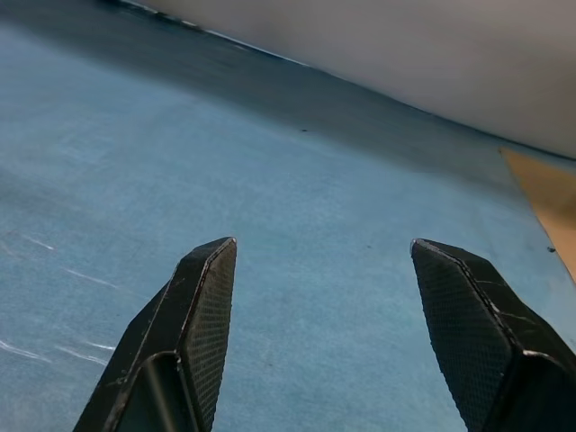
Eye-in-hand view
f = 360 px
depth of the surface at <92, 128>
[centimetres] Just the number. 26.7
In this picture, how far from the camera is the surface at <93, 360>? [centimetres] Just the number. 14.1
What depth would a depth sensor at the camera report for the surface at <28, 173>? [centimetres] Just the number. 21.2
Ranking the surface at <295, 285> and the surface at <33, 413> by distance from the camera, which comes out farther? surface at <295, 285>
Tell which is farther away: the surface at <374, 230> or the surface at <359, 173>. surface at <359, 173>
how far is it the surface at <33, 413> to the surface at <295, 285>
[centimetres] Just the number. 12.6
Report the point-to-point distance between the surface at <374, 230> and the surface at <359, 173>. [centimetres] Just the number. 8.3
